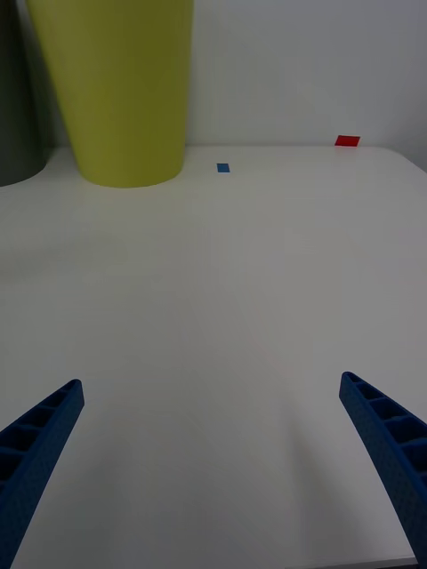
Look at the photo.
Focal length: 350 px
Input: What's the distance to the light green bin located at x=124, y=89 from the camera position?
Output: around 0.399 m
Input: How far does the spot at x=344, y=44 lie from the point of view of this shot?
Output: around 0.533 m
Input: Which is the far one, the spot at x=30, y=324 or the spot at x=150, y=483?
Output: the spot at x=30, y=324
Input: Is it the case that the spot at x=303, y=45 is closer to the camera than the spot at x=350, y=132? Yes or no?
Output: yes
